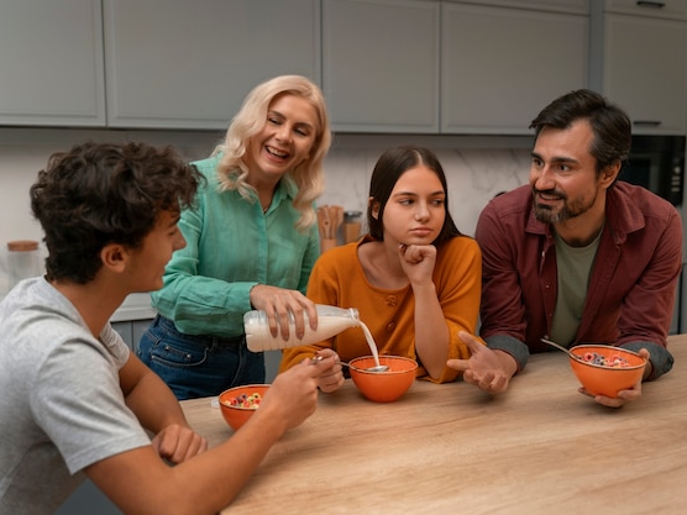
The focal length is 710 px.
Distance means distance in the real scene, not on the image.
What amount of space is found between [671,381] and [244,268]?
1042 millimetres

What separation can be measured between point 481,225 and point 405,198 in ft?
1.17

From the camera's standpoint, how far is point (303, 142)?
5.84 feet

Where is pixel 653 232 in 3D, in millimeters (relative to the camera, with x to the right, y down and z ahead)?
(763, -61, 1744)

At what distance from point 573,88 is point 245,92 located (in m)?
1.66

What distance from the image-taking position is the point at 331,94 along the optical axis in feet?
9.76

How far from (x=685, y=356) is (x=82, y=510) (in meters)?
1.55

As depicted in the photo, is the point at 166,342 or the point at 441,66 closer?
the point at 166,342

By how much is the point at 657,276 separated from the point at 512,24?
190cm

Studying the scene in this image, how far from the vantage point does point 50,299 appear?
1.03 m

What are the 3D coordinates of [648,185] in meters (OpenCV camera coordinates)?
(1.54, -0.36, 3.58)

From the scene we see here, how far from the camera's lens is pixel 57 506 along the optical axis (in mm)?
1076

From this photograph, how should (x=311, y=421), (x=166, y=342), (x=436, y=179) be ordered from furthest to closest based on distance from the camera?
1. (x=166, y=342)
2. (x=436, y=179)
3. (x=311, y=421)

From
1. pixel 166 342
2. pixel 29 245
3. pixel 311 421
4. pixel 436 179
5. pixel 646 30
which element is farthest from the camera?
pixel 646 30

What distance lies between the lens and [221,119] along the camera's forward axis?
111 inches

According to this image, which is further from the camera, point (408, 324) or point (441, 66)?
point (441, 66)

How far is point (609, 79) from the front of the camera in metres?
3.44

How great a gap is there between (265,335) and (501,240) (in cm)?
74

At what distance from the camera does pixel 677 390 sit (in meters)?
1.47

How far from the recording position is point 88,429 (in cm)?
91

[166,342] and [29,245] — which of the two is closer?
[166,342]

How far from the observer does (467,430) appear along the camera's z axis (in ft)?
4.04

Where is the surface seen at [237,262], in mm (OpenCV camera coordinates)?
(-271, 13, 1810)
